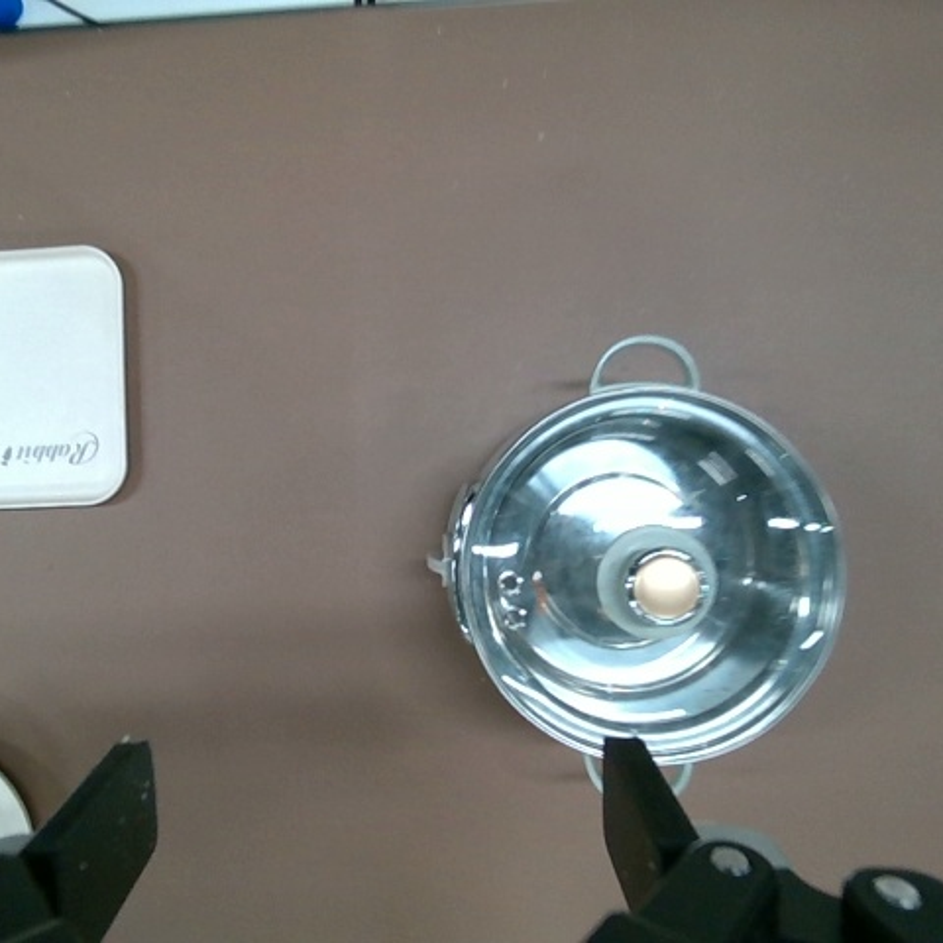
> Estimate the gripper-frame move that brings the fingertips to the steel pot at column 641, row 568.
135 millimetres to the right / 25 millimetres down / 269 millimetres forward
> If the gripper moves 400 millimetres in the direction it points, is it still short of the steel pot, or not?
No
